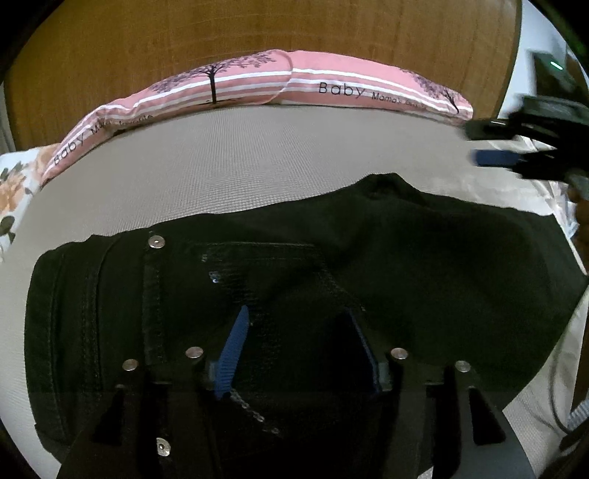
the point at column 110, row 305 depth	0.09 metres
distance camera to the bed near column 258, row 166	0.23 metres
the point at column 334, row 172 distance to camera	0.23 metres
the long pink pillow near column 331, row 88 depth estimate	0.34 metres
